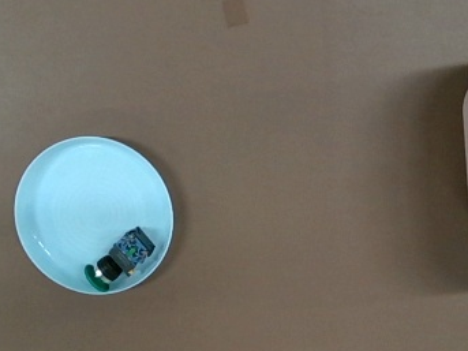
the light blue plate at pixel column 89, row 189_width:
18.4 cm
